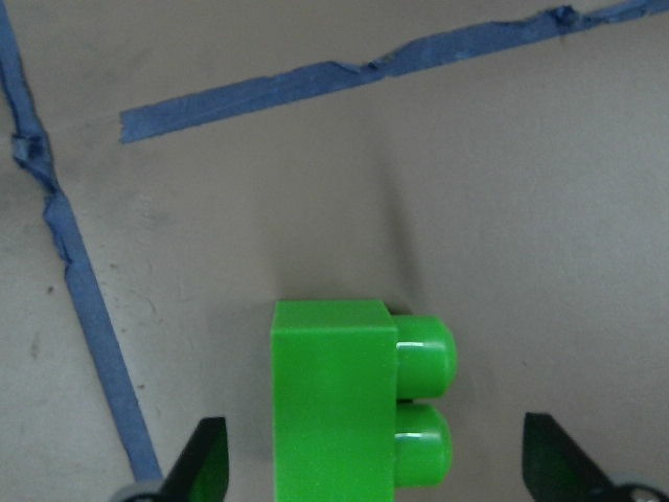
[INFO] the spot at x=245, y=108 camera range: 15.9 centimetres.
[INFO] distance from the spot at x=245, y=108 to the spot at x=231, y=440: 11.8 centimetres.
[INFO] depth at the spot at x=469, y=227: 17.1 centimetres.
[INFO] range to the spot at x=231, y=440: 17.9 centimetres.
[INFO] lens-to-spot at x=564, y=299 distance: 17.7 centimetres.
[INFO] depth at the spot at x=88, y=200: 16.1 centimetres.
[INFO] the spot at x=13, y=141 camera distance: 15.6 centimetres.
[INFO] measured depth of the spot at x=591, y=189: 17.1 centimetres.
